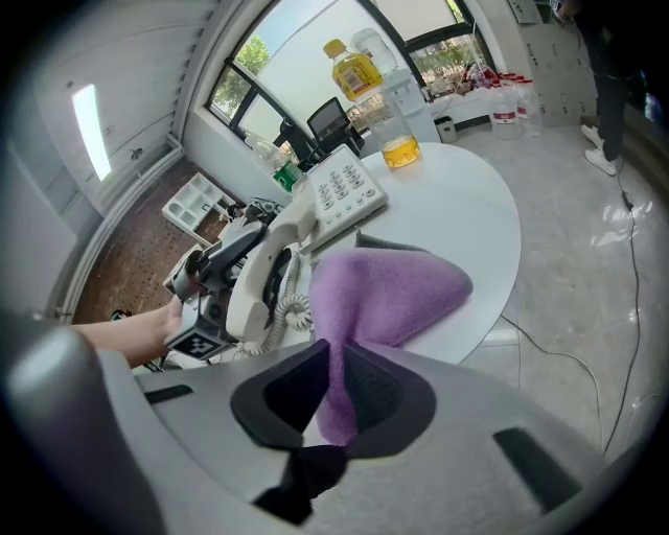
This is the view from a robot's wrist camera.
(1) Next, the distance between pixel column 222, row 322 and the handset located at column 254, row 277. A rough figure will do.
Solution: about 7 centimeters
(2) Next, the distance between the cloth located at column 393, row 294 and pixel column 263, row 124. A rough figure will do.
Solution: about 316 centimeters
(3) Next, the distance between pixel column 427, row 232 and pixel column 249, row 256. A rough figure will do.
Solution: about 20 centimeters
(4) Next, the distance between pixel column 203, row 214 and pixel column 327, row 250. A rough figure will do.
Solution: about 331 centimeters
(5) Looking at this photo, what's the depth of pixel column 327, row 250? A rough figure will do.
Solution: about 24 centimeters
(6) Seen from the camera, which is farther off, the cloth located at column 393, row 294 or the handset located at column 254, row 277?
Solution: the handset
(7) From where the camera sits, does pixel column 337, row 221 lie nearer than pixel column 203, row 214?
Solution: yes
